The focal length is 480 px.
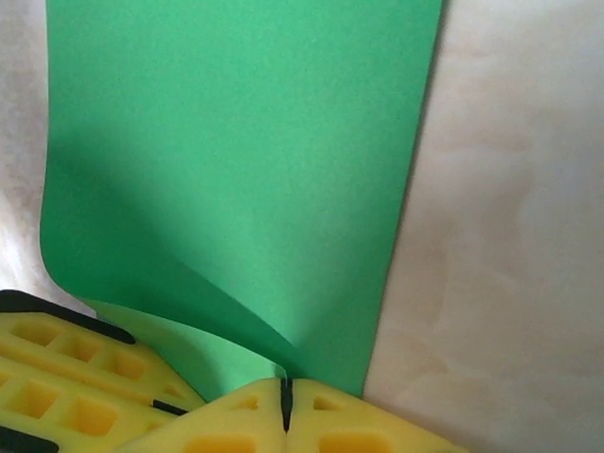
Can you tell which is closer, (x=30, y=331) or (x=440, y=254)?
(x=440, y=254)

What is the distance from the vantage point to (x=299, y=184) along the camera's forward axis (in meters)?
0.080

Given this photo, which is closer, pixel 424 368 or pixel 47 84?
pixel 424 368

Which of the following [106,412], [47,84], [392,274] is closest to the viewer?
[392,274]

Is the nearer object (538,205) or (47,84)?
(538,205)

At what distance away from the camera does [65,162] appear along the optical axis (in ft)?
0.430

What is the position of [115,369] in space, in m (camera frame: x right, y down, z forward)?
(-0.048, 0.037, 0.121)

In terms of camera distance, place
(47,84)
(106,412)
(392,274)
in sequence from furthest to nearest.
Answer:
(47,84) → (106,412) → (392,274)

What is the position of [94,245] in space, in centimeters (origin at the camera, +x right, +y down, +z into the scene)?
(-5.9, 0.5, 13.3)

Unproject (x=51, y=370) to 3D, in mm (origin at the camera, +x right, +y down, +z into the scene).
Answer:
(-58, 33, 107)

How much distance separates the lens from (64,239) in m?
0.140

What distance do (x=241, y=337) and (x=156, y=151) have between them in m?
0.045

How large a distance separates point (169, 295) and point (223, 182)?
0.130ft

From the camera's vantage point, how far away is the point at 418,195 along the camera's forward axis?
6.6cm

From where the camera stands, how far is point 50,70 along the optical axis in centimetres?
12.6

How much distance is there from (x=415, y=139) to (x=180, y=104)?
5.1cm

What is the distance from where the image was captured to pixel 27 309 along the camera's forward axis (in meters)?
0.124

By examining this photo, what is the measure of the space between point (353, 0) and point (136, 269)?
8.8cm

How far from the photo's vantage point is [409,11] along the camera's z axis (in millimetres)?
60

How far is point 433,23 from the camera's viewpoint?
59 millimetres

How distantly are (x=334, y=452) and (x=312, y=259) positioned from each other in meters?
0.031

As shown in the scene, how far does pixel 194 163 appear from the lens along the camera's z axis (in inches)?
3.80
